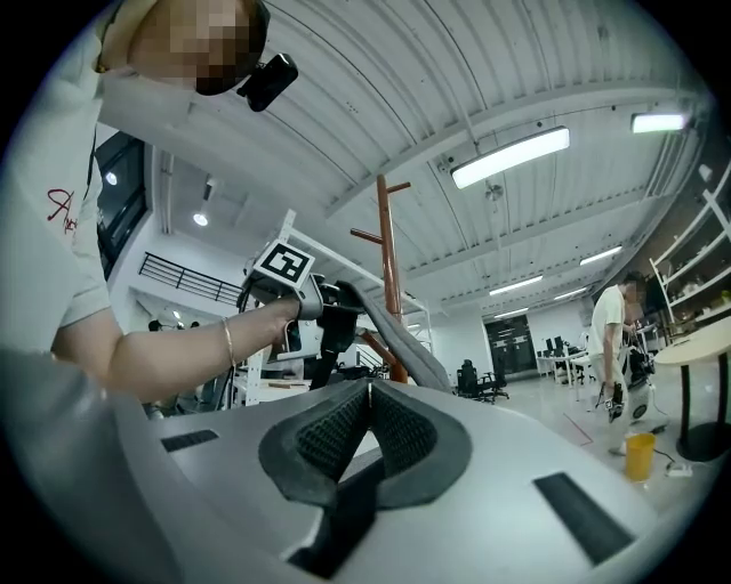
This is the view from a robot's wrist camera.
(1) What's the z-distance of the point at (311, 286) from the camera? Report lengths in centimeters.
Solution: Roughly 22.3 cm.
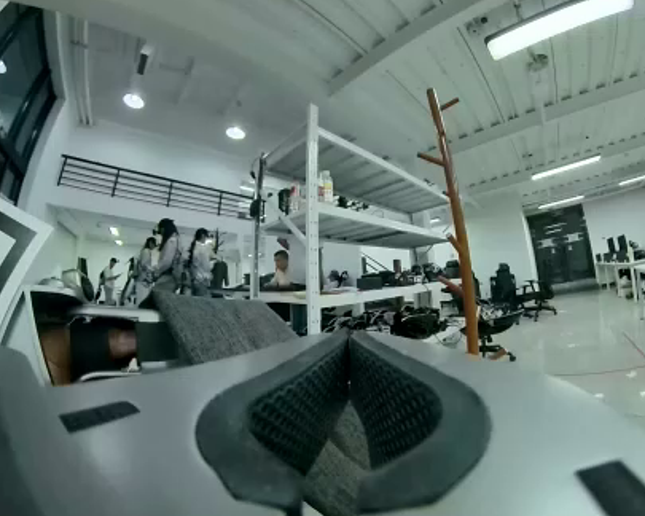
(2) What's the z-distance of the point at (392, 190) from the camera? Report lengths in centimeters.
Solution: Roughly 194.5 cm.
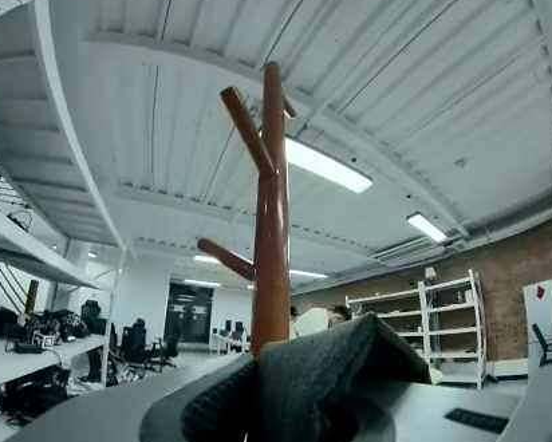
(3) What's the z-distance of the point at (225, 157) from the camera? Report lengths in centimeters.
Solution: Roughly 207.7 cm.
